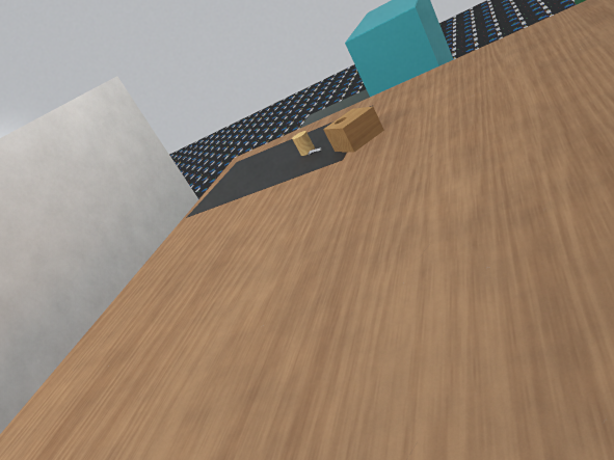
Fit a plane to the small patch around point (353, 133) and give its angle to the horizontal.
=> About 90°
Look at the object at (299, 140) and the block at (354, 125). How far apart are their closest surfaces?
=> About 9.6 centimetres
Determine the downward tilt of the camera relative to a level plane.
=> About 22°
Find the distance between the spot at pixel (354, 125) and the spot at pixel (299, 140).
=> About 18.0 centimetres
